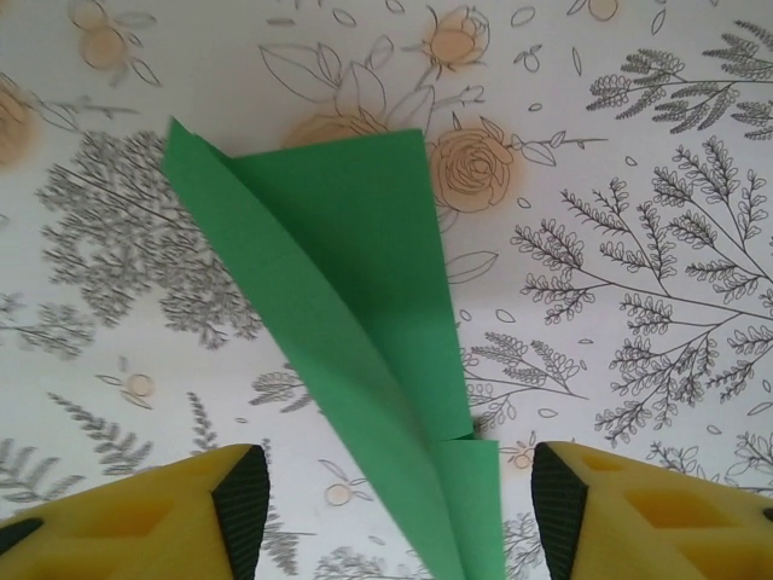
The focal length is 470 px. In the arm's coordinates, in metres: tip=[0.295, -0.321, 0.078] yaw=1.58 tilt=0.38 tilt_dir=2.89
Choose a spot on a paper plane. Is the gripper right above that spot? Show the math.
Paper plane: pixel (362, 302)
Going straight down, the gripper lands at: (379, 379)
Gap right in the picture ≈ -0.005 m
Gap up in the picture ≈ 0.026 m
Picture right, in the arm's axes = (cos(yaw), sin(yaw)) = (cos(1.58), sin(1.58)) = (-0.009, 1.000)
Picture up, in the arm's axes = (-sin(yaw), cos(yaw)) = (-1.000, -0.009)
Move = gap right × picture right + gap up × picture up = -0.005 × (-0.009, 1.000) + 0.026 × (-1.000, -0.009) = (-0.026, -0.005) m
Target = tip + move = (0.295, -0.321) + (-0.026, -0.005) = (0.269, -0.326) m
Distance to move = √((-0.026)² + (-0.005)²) = 0.026 m
Lined up (within 0.02 m)? 0.026 ≥ 0.02, so no
